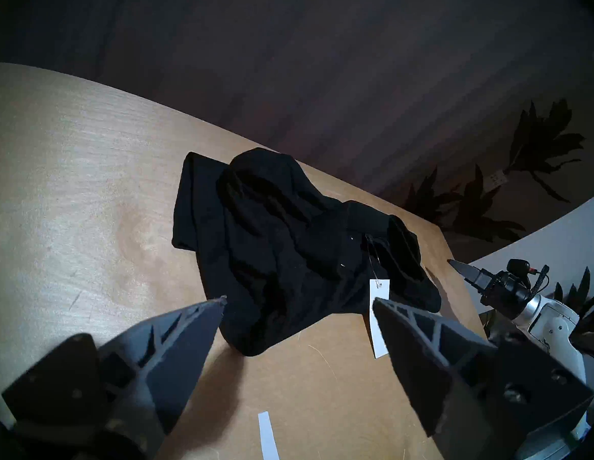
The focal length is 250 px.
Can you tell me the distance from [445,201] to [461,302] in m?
0.873

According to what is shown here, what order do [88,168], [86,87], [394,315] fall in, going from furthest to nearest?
[86,87]
[88,168]
[394,315]

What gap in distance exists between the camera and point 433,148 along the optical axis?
1258mm

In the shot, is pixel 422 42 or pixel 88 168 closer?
pixel 88 168

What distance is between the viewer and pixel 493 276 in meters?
0.436

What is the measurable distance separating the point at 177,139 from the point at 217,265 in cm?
16.2

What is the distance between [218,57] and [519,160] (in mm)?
1443

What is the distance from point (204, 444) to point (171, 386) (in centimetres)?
13.7

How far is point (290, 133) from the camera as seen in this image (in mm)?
1048

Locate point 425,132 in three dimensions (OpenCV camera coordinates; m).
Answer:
(0.629, -0.483, 1.151)

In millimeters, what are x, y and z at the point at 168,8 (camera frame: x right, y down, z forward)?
(-352, -603, 551)

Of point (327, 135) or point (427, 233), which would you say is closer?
point (427, 233)

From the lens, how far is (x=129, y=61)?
64.2 centimetres

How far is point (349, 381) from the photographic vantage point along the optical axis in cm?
26.7

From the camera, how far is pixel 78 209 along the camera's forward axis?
0.176m

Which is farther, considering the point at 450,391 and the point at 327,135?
the point at 327,135

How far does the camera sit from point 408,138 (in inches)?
46.03

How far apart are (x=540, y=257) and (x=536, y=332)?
0.622 m

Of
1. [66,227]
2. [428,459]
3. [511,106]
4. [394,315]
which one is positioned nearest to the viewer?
[394,315]

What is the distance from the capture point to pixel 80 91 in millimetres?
218

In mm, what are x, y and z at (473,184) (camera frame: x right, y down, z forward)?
(963, -251, 1246)

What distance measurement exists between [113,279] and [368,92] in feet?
3.413

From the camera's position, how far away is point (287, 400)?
0.693ft
